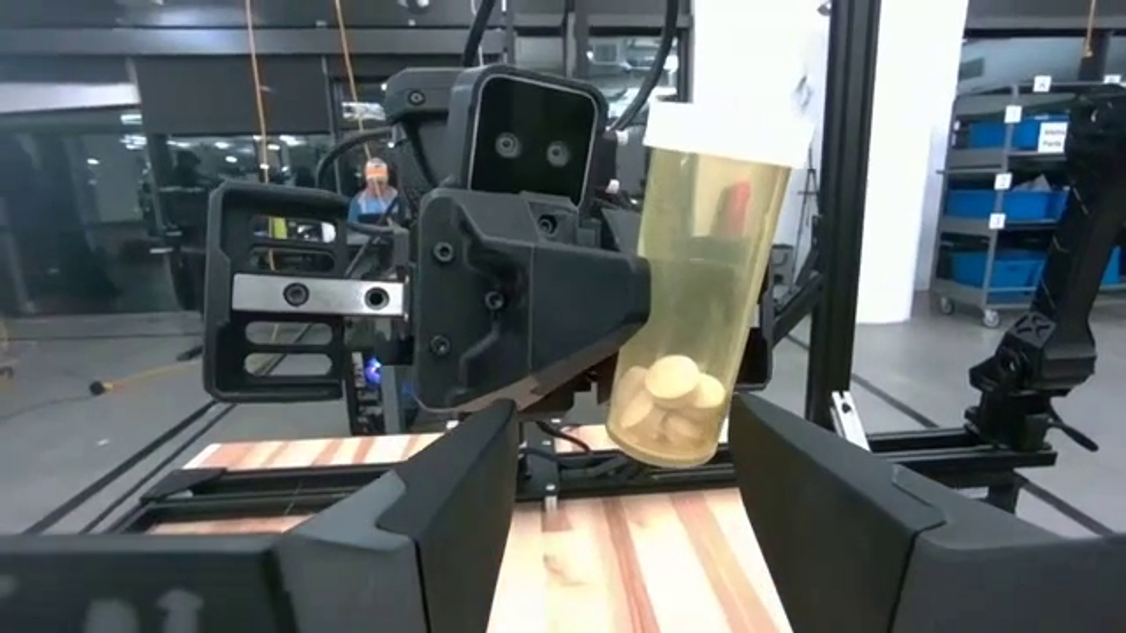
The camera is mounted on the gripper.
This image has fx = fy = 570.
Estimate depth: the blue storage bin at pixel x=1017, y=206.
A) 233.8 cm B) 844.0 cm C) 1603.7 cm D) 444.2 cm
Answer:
D
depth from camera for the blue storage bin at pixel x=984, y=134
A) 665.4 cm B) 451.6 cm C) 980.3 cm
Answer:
B
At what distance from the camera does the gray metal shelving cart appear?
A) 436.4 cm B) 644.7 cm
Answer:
A
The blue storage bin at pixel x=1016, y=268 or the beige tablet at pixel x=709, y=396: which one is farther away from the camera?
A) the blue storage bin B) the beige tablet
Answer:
A
